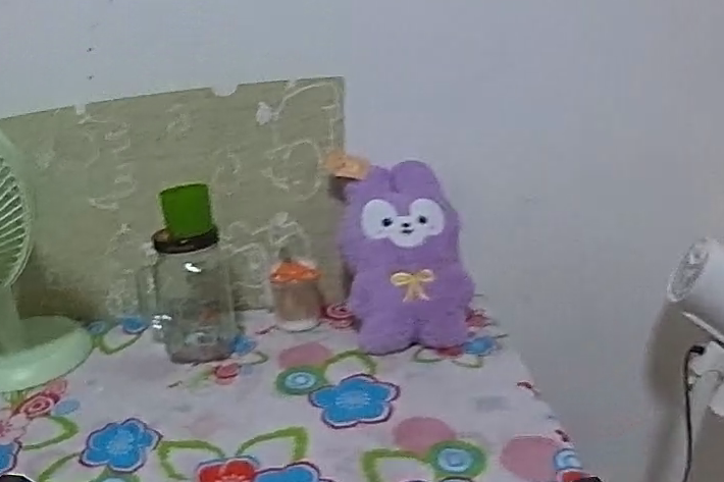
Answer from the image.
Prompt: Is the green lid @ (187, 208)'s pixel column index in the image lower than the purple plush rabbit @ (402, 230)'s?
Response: Yes.

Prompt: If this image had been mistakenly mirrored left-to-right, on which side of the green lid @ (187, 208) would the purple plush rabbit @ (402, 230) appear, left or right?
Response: Left.

